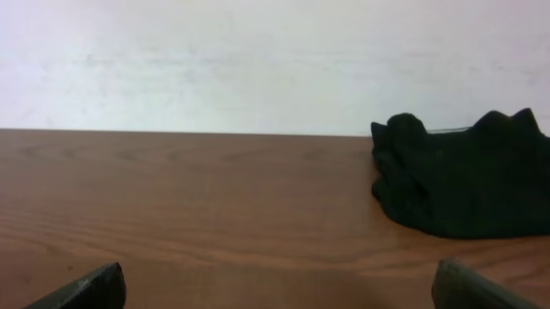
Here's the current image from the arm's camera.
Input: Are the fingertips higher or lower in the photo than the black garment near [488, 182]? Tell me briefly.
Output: The fingertips are lower in the photo.
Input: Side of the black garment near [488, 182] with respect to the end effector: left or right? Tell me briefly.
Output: Easy: right.
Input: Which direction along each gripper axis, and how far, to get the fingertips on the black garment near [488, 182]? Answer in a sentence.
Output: Move the gripper 26.5 centimeters right, 10.2 centimeters down and 28.2 centimeters forward.
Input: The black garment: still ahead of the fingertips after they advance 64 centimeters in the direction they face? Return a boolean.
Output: false
